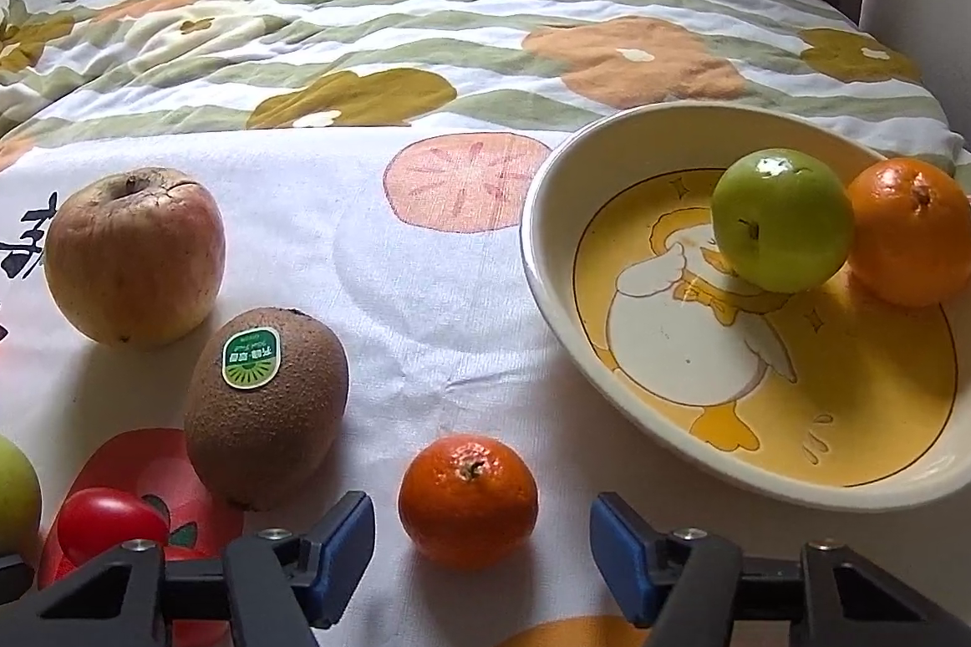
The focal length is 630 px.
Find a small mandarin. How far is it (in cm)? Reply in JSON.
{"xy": [467, 501], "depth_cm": 14.7}
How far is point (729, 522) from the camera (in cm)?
17.3
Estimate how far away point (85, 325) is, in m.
0.20
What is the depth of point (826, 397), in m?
0.19
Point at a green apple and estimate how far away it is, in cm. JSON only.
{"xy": [780, 221], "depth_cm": 19.1}
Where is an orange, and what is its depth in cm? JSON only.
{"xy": [912, 233], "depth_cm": 18.4}
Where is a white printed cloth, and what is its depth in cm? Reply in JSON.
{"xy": [386, 246], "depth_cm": 25.2}
